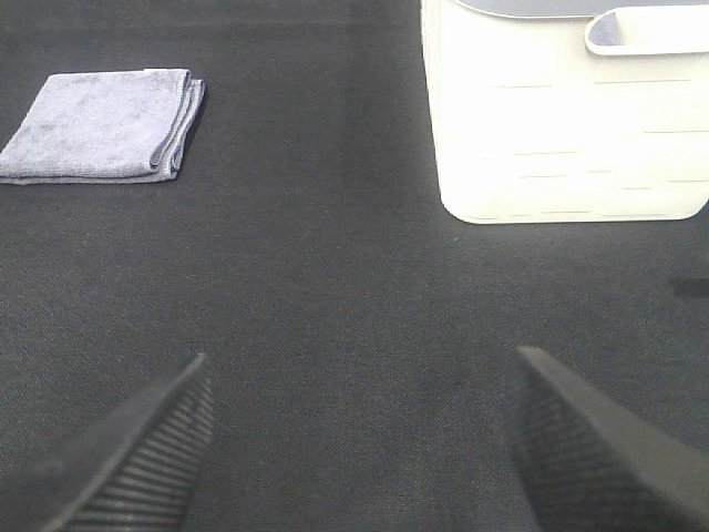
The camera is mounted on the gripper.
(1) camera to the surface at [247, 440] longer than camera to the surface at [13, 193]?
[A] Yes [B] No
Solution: [B] No
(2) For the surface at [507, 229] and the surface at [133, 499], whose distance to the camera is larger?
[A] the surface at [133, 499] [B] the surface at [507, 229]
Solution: [B] the surface at [507, 229]
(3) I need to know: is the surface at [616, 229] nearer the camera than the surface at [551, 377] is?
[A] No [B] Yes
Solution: [A] No
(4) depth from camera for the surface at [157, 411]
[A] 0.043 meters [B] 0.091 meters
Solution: [B] 0.091 meters
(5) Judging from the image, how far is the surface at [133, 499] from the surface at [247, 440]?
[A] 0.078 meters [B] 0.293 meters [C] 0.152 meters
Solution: [B] 0.293 meters
